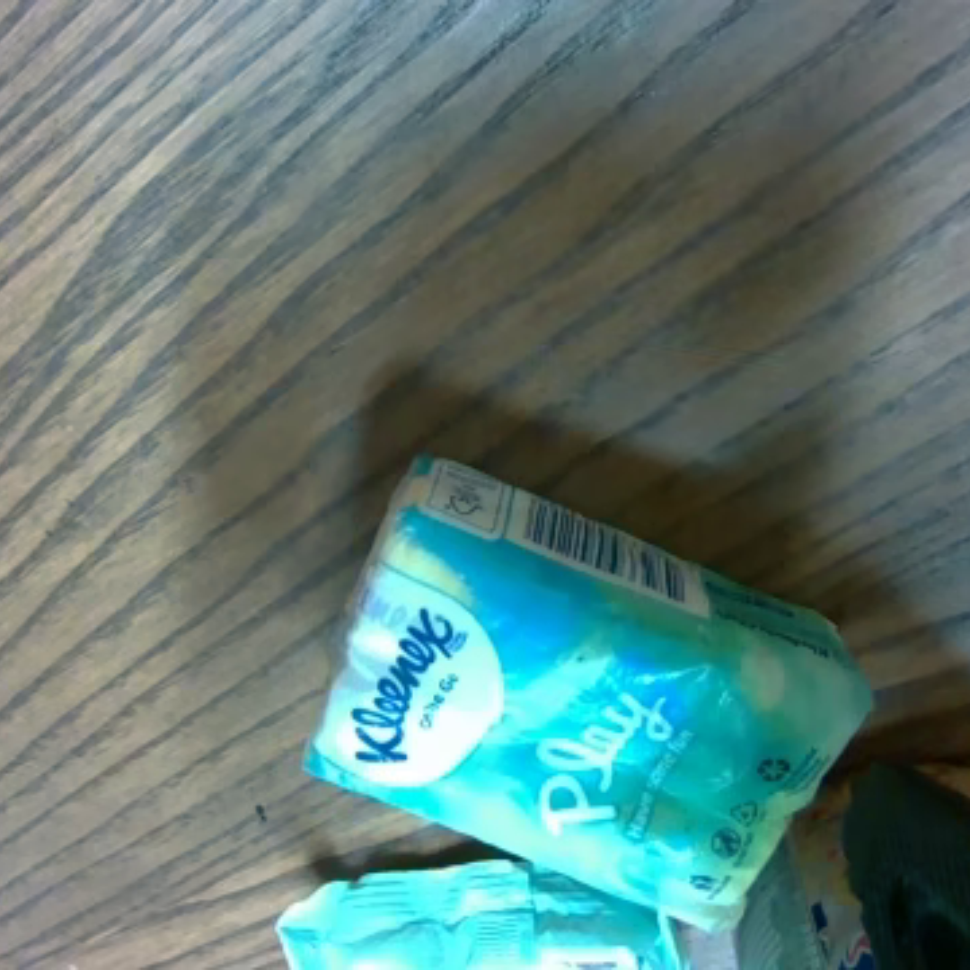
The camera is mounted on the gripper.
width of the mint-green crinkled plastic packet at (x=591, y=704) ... 7.3 centimeters.
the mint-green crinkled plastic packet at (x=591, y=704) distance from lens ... 12.7 centimeters.
